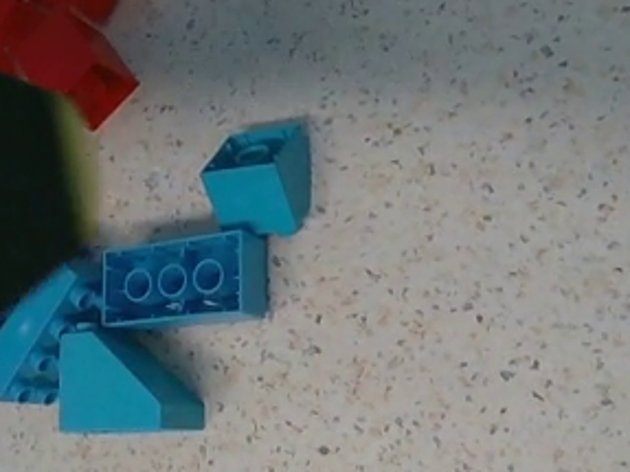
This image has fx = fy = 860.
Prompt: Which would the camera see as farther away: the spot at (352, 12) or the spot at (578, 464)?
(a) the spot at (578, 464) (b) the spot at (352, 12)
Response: b

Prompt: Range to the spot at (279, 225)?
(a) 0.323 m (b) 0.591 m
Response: a

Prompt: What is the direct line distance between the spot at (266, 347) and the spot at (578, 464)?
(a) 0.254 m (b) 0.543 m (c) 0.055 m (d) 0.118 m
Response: d

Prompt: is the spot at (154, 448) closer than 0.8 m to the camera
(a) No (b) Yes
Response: b

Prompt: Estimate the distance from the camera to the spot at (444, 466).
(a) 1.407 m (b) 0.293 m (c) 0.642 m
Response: b

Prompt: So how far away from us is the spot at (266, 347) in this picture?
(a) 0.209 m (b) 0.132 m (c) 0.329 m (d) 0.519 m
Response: c

